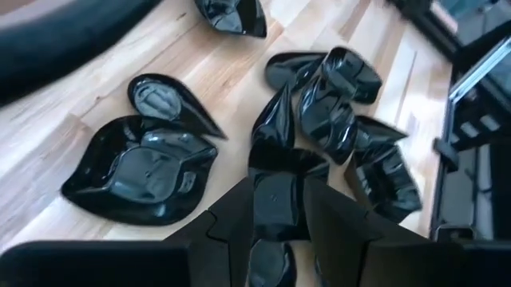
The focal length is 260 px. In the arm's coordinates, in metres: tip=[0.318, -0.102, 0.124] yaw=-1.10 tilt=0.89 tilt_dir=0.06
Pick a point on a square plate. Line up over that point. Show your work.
Square plate: at (275, 198)
Spot straight below the gripper: (201, 229)
Gap right in the picture ~ 0.070 m
Gap up in the picture ~ 0.033 m
Picture right, in the arm's axes = (cos(yaw), sin(yaw)) = (cos(-1.10), sin(-1.10)) = (0.454, -0.891)
Picture up, in the arm's axes = (-sin(yaw), cos(yaw)) = (0.891, 0.454)
Move = gap right * picture right + gap up * picture up = 0.070 * (0.454, -0.891) + 0.033 * (0.891, 0.454) = (0.061, -0.047) m
Target = tip + move = (0.318, -0.102) + (0.061, -0.047) = (0.379, -0.149) m
Distance to move = sqrt(0.061**2 + (-0.047)**2) = 0.077 m
Lined up before moving (within 0.02 m)? 0.077 >= 0.02, so no
